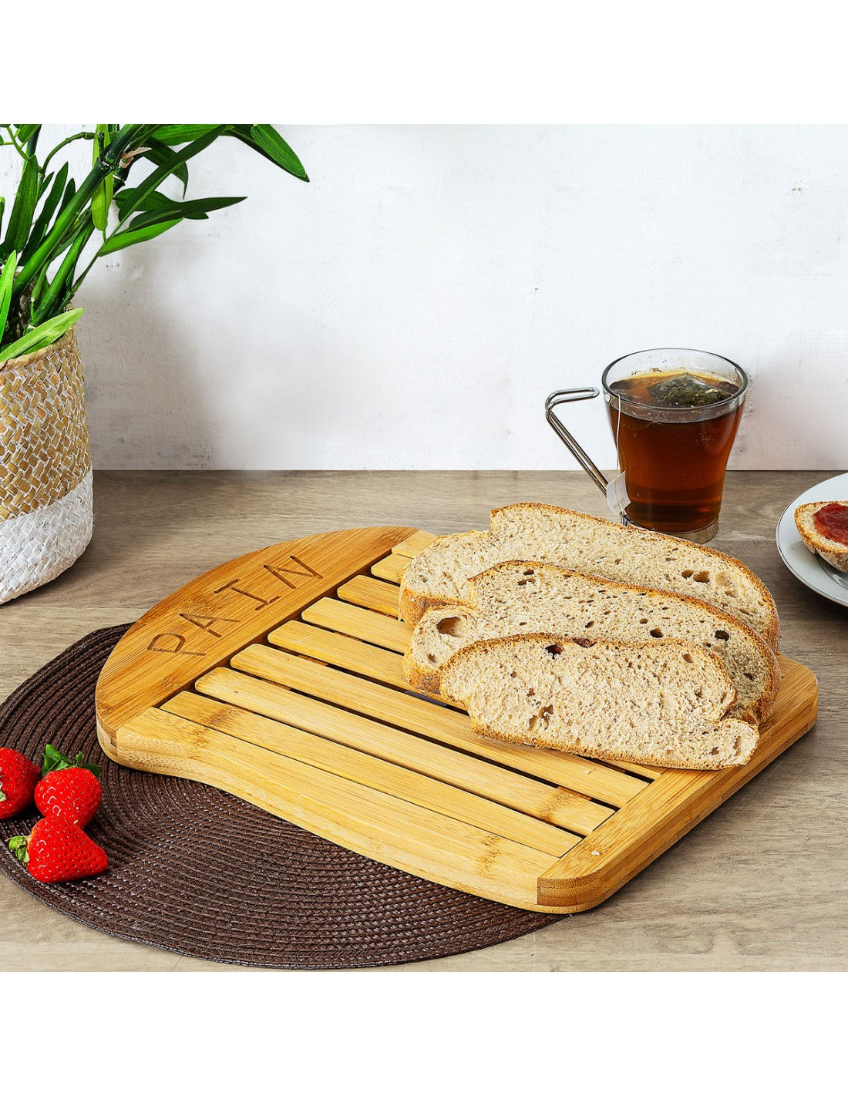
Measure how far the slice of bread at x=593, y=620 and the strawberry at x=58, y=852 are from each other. About 0.261 metres.
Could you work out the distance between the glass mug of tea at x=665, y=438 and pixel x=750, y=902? The distance is about 0.288 metres.
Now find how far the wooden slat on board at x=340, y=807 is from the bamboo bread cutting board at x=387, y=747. Estimated: 0.046 metres.
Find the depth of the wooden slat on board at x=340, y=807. The wooden slat on board at x=340, y=807 sits about 0.752 metres away.
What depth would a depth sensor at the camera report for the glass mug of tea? About 0.934 metres from the camera.
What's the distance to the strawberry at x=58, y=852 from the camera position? Roughly 0.737 metres from the viewpoint.
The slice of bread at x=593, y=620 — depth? About 0.826 metres.
